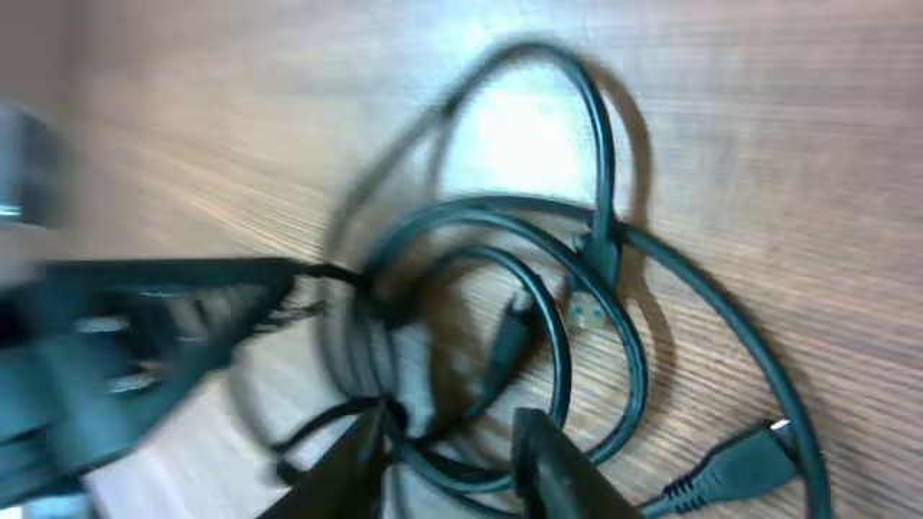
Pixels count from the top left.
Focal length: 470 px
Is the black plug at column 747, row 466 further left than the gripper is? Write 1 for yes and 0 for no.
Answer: 0
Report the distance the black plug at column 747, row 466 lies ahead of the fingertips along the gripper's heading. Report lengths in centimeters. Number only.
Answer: 2.4
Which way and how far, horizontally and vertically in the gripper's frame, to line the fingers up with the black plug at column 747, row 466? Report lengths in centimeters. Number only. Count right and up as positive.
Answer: (8.2, -3.7)
